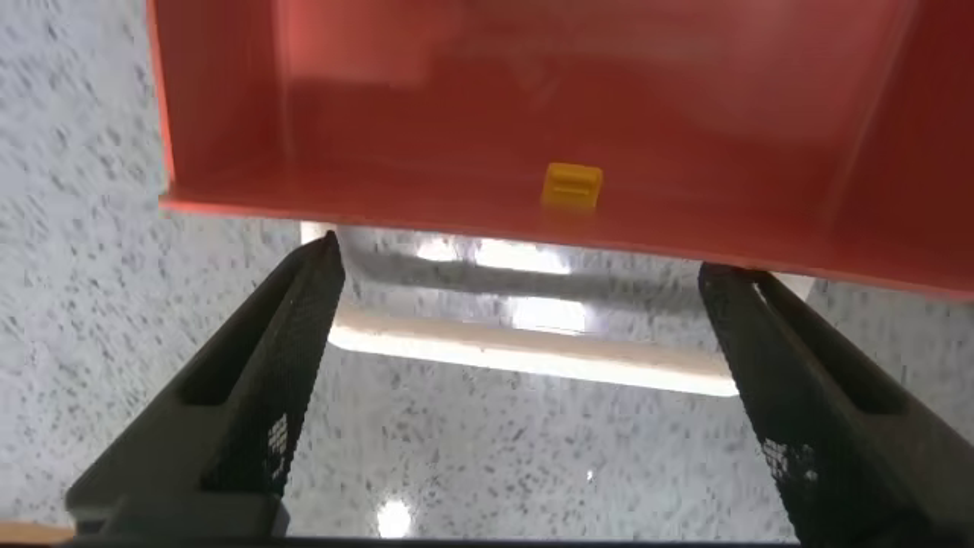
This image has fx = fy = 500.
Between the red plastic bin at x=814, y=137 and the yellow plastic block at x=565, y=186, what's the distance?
7.8 cm

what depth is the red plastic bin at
14.8 cm

